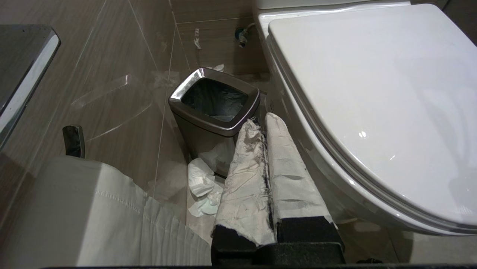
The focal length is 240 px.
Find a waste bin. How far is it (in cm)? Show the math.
Position in the image: (214, 100)
Edges: (190, 153), (226, 74)
Span in the image = √((226 − 190)² + (153 − 74)²) = 87 px
Real span ≈ 28.0 cm
Depth = focal length × real span / span in the image = 240 × 28.0 / 87 = 77.2 cm
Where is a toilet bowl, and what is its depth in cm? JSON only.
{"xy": [371, 96], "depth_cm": 41.5}
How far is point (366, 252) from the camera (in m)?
0.686
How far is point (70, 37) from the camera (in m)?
0.299
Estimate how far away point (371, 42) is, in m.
0.493
